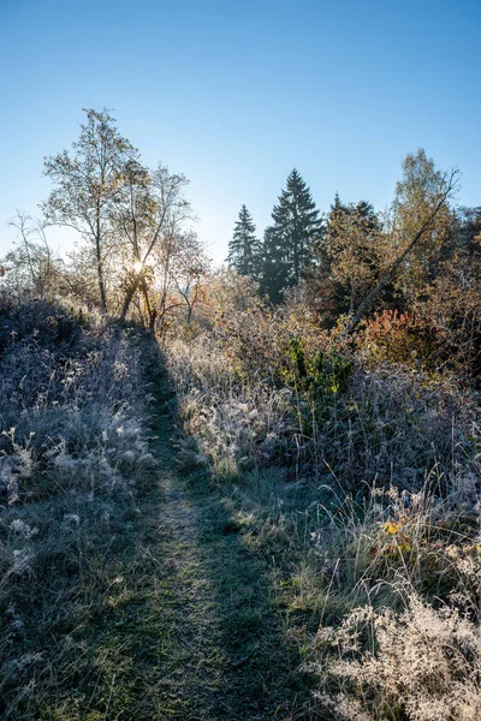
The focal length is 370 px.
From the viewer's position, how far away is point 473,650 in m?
1.72

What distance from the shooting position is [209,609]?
2.40m

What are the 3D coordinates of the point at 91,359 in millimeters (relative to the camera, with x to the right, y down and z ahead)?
(-2912, -12, 7328)

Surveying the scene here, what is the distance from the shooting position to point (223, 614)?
2.36m

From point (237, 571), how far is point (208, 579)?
0.22m

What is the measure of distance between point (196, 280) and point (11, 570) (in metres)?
15.8

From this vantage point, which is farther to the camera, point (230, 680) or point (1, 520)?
point (1, 520)

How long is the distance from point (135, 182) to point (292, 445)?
580 inches

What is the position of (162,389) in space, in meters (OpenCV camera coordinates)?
(-1.72, 0.65, 8.28)

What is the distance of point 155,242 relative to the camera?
16562mm

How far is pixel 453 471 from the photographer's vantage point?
3.72m

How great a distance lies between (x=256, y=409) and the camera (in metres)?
5.13

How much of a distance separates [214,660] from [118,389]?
5.00 metres

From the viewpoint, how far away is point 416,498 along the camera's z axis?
2707 mm

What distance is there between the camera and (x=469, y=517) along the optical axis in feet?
9.31

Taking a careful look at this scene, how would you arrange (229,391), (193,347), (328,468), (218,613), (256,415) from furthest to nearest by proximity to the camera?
(193,347) > (229,391) > (256,415) > (328,468) > (218,613)

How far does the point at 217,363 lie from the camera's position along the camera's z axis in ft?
25.1

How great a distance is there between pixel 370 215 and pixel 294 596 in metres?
23.2

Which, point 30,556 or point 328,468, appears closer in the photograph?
point 30,556

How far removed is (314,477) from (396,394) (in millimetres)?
1569

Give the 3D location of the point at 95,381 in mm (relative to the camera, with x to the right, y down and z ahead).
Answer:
(-2490, 362, 6422)

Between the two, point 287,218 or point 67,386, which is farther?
point 287,218

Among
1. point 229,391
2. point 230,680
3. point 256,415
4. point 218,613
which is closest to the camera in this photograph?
point 230,680
